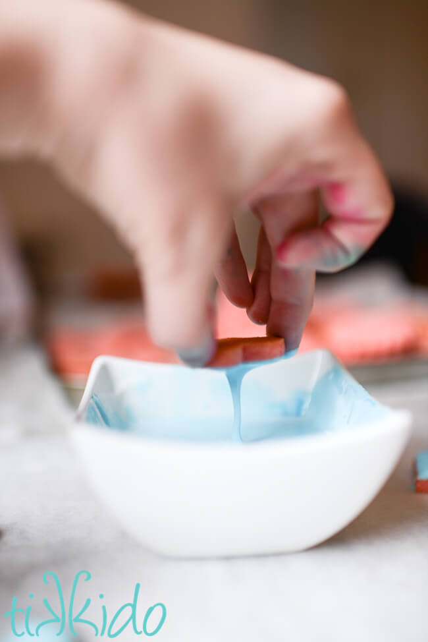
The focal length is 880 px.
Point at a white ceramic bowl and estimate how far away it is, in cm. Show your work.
Location: (227, 472)
Edge pixels: (77, 448), (398, 456)
Span in pixels = √((398 - 77)² + (456 - 448)²) = 321 px
True span ≈ 9.6 cm
Distance = focal length · true span / span in pixels = 880 · 9.6 / 321 = 26.3 cm
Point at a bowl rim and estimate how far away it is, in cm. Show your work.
Location: (241, 449)
Edge pixels: (75, 414), (409, 433)
Span in pixels = √((409 - 75)² + (433 - 414)²) = 335 px
True span ≈ 9.6 cm
Distance = focal length · true span / span in pixels = 880 · 9.6 / 335 = 25.2 cm
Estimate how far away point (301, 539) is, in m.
0.273
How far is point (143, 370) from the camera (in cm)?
32.9
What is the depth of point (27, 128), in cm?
24.7
